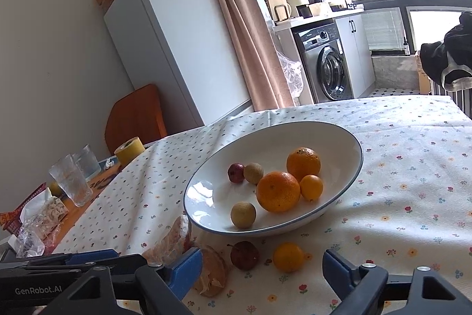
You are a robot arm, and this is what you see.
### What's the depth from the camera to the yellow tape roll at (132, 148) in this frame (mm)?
600

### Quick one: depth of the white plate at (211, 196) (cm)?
31.8

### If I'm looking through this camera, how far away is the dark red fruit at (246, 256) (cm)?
22.3

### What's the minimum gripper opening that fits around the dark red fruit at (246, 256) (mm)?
28

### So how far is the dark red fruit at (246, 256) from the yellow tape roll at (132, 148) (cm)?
52.7

